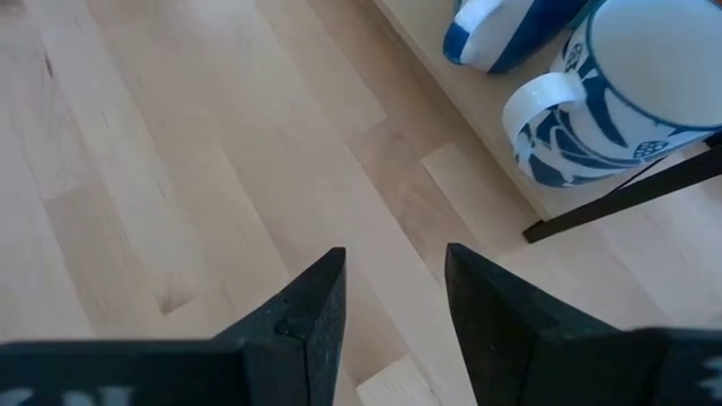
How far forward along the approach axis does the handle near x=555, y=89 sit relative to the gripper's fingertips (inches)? About 3.6 in along the axis.
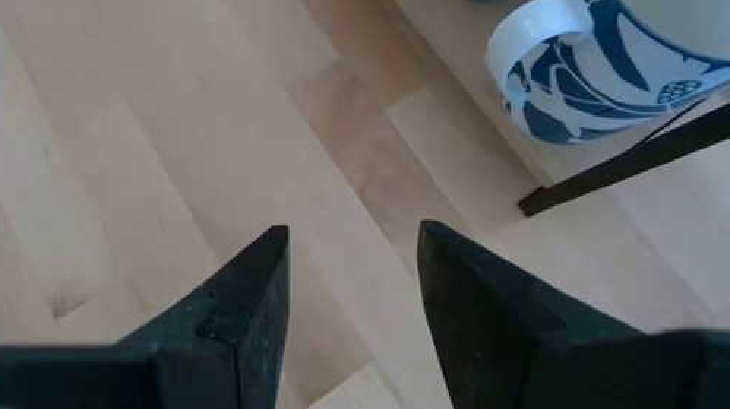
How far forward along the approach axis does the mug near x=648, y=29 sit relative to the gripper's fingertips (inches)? About 3.0 in along the axis.
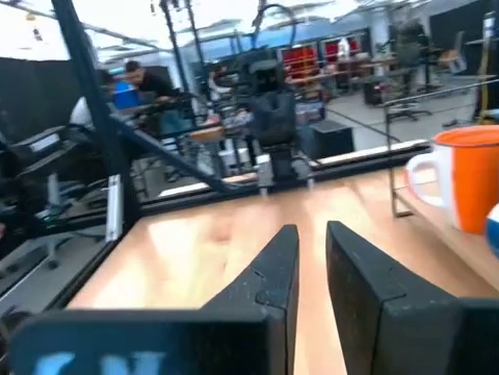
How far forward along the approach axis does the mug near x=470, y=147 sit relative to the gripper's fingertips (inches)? About 9.2 in along the axis.
